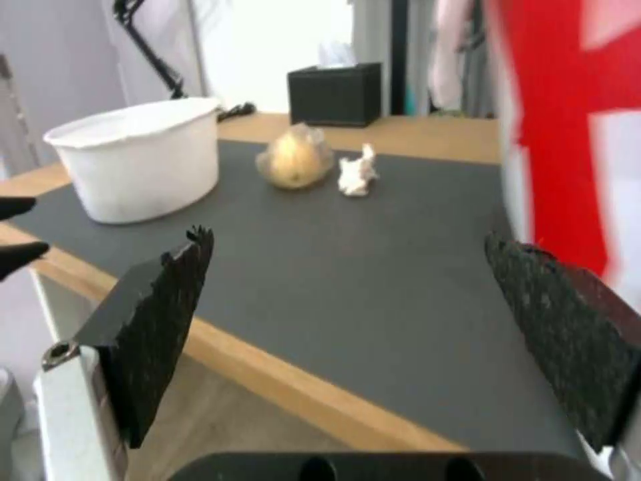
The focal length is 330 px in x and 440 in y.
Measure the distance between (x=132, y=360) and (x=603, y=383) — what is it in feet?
0.362

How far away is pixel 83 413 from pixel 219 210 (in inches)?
14.92

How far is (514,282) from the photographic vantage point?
0.106 meters

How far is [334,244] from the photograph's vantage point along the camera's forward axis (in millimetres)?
341

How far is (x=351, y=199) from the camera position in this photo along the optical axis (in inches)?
16.38

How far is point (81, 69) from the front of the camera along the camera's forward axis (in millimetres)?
1092

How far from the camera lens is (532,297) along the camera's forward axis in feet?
0.320

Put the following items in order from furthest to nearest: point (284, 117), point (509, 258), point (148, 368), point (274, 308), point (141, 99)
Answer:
point (141, 99) > point (284, 117) > point (274, 308) > point (509, 258) > point (148, 368)

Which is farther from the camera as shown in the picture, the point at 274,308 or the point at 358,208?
the point at 358,208

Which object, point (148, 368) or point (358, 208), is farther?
point (358, 208)

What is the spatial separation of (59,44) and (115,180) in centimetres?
95.6

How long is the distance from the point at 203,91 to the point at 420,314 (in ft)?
3.607

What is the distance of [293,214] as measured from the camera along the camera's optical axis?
39.5 centimetres

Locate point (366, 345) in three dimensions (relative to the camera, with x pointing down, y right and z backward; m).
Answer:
(0.057, 0.033, -0.239)

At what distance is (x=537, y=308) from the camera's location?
0.096 meters

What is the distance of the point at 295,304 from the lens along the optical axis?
0.913ft

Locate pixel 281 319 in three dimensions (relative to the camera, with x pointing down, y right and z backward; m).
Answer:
(0.048, -0.033, -0.266)

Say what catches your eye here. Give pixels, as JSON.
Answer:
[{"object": "takeout bag", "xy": [567, 121]}]
